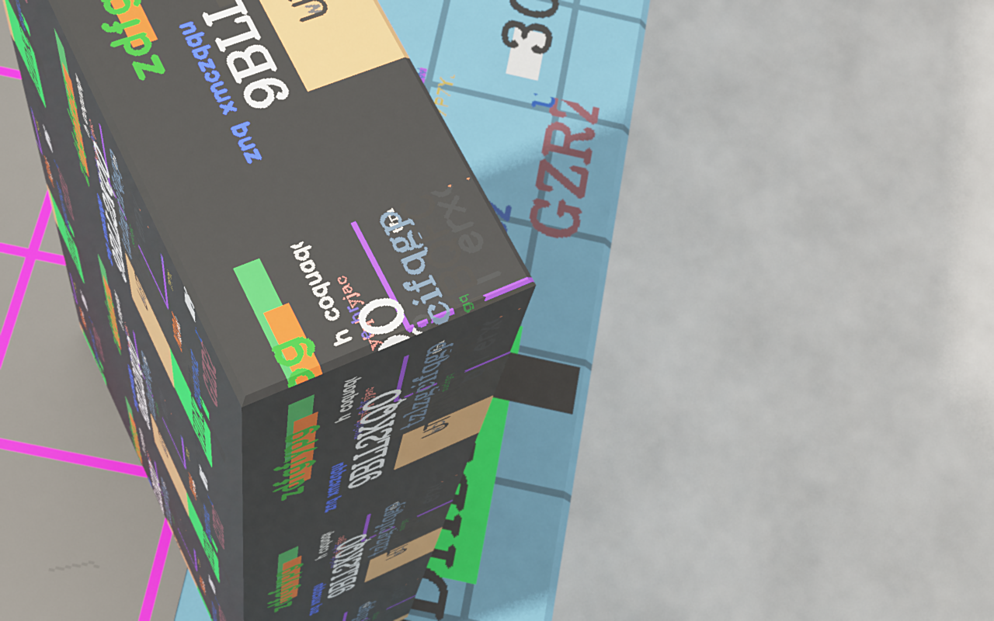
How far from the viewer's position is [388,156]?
190mm

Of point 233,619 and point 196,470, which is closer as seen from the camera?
point 196,470

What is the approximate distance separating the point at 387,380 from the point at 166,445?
94 mm

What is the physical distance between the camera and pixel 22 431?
1.120 ft

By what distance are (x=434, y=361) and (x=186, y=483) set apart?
0.088 m

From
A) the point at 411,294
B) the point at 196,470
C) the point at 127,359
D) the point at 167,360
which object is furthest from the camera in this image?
the point at 127,359

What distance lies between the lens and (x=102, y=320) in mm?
294

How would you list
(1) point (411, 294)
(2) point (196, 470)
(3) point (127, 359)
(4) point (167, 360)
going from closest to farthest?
(1) point (411, 294)
(4) point (167, 360)
(2) point (196, 470)
(3) point (127, 359)

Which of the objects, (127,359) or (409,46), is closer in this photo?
(127,359)

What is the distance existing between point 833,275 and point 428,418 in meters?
0.929

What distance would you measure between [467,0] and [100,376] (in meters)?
0.135

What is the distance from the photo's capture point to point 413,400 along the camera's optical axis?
0.666 ft

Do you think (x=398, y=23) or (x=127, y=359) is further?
(x=398, y=23)

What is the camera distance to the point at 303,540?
23.8 cm

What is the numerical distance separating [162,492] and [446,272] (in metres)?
0.153

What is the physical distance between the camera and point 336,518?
0.237 metres

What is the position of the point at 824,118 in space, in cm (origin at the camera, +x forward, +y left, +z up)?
(116.2, -24.0, 14.1)

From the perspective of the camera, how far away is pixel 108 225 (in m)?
0.226

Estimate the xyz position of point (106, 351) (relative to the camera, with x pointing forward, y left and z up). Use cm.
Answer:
(31.2, 7.7, -0.8)

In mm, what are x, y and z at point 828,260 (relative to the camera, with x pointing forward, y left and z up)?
(1113, -232, 35)

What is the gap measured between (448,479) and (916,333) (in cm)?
90.2

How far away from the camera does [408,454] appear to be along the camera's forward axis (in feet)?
0.736

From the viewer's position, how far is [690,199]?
1117 millimetres
